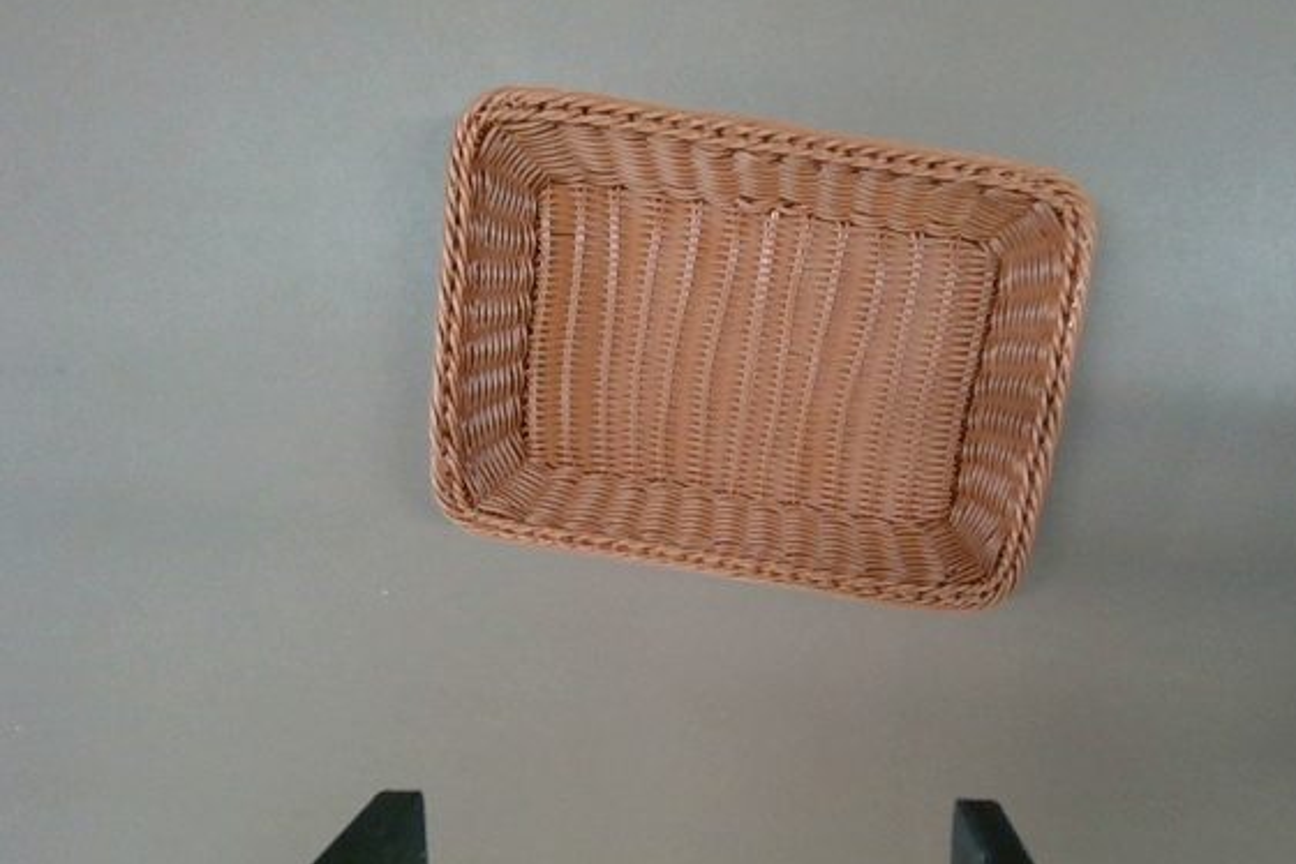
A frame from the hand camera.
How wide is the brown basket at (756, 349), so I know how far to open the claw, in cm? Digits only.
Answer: 24.2
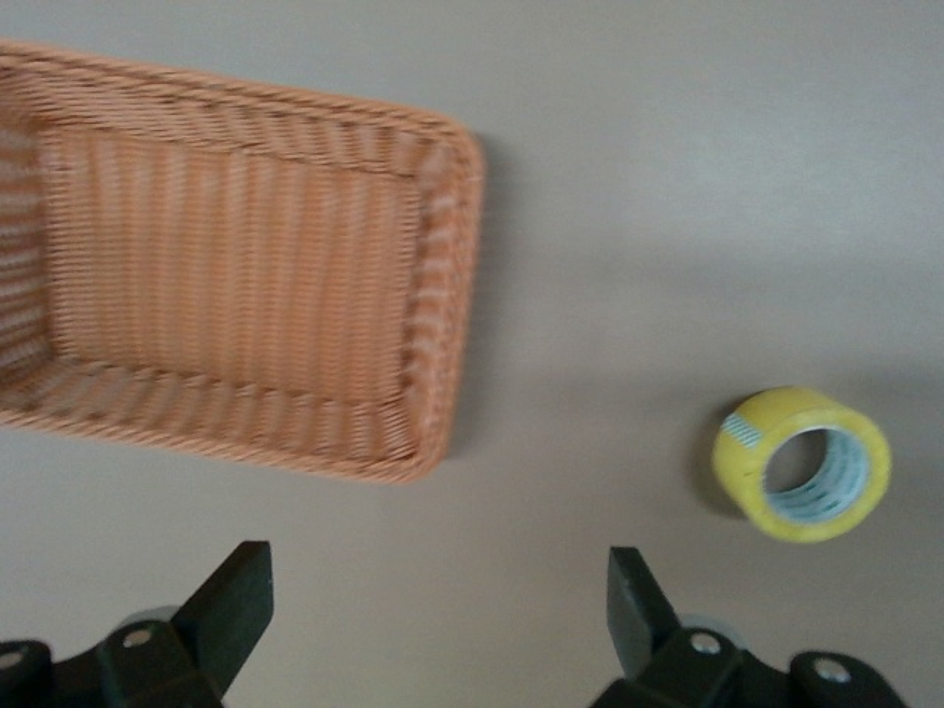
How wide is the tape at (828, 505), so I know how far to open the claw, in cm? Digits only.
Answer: 11.8
